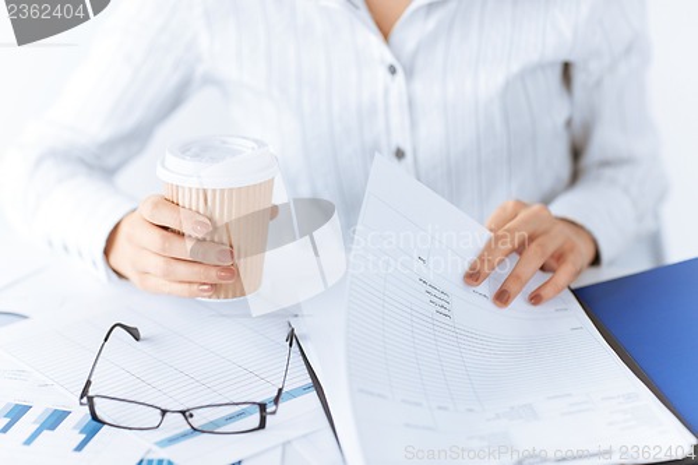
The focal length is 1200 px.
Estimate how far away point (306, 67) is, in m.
1.129
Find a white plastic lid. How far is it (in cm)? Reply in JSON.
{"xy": [218, 162], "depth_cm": 86.3}
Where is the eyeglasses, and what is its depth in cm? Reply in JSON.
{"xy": [191, 415], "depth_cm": 79.5}
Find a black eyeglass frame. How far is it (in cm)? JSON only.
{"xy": [186, 412], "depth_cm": 79.4}
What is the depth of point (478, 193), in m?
1.194
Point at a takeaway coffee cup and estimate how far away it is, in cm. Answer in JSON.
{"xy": [226, 198], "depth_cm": 86.8}
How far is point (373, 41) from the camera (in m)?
1.096
